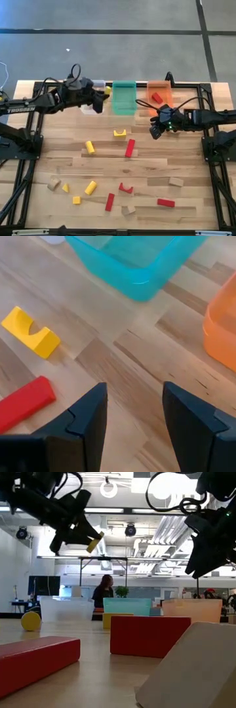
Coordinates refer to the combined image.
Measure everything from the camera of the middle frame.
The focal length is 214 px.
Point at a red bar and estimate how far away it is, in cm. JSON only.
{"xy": [15, 408], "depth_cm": 22.6}
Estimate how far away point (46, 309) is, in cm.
28.0
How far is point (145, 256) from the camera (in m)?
0.281
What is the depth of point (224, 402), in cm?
20.7
